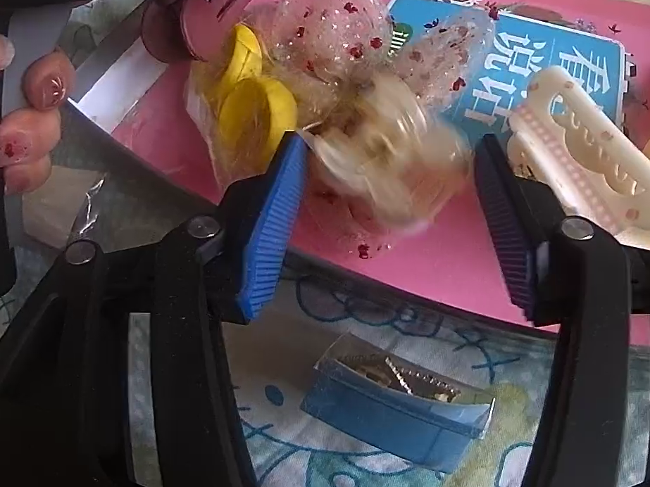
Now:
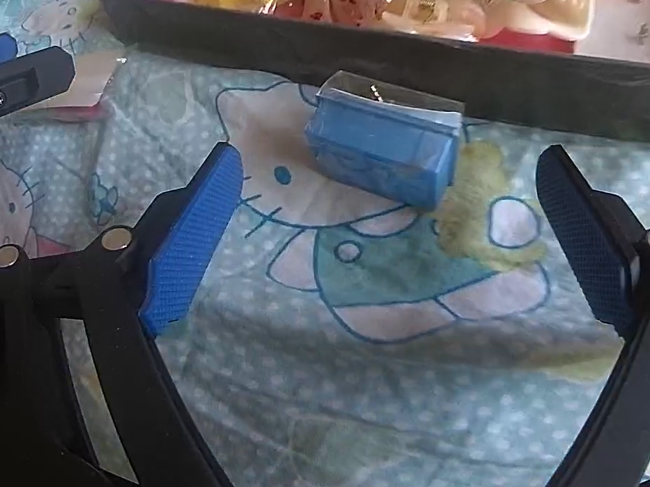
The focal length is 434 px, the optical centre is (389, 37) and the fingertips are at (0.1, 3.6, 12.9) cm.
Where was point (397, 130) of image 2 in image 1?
[412, 426]
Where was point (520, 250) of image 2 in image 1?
out of view
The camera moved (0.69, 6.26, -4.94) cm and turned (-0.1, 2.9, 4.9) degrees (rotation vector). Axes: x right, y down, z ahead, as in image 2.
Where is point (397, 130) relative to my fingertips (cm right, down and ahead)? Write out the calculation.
In image 1: (412, 426)
Lens distortion: too large to triangulate
Estimated depth ≈ 11.9 cm
Right of the camera = (x − centre x) × depth ÷ focal length = (397 − 389) × 11.9 ÷ 434 = 0.2 cm
Down from the camera = (y − centre y) × depth ÷ focal length = (130 − 37) × 11.9 ÷ 434 = 2.6 cm
Offset = (right, down, depth) − fingertips = (0.2, 2.6, 11.9) − (0.1, 3.6, 12.9) = (0.1, -1.0, -1.0) cm
Would closing now pinch that exact spot? maybe
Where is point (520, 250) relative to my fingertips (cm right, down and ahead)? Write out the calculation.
In image 1: out of view, so can't triangulate
Estimated depth ≈ 11.3 cm
Right of the camera ≈ 3.9 cm
Down from the camera ≈ 6.3 cm
Offset = (right, down, depth) − fingertips = (3.9, 6.3, 11.3) − (0.1, 3.6, 12.9) = (3.8, 2.7, -1.6) cm
Would closing now pinch that exact spot? no
